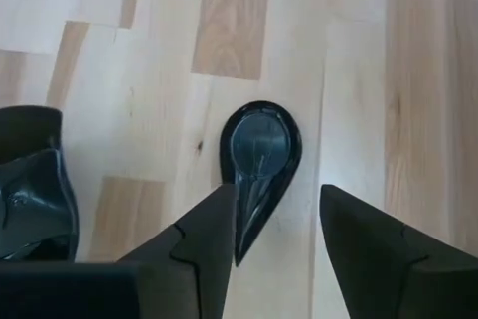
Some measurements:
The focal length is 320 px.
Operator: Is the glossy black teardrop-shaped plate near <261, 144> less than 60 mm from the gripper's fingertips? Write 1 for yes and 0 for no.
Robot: 0
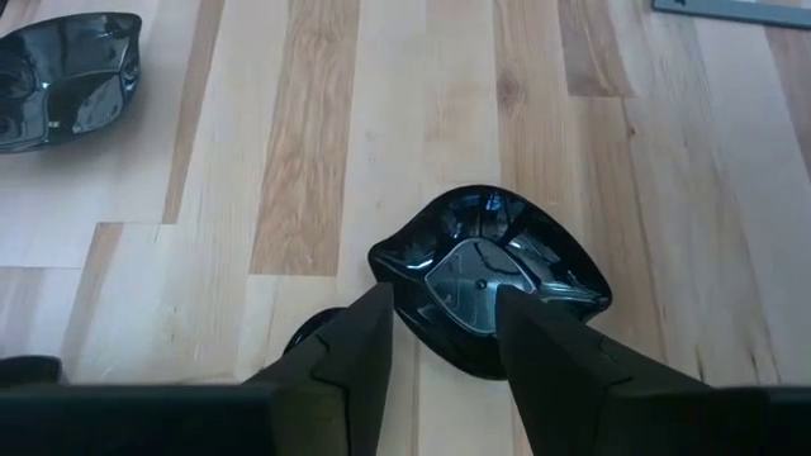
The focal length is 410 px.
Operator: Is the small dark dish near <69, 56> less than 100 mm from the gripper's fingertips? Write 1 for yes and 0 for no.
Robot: 0
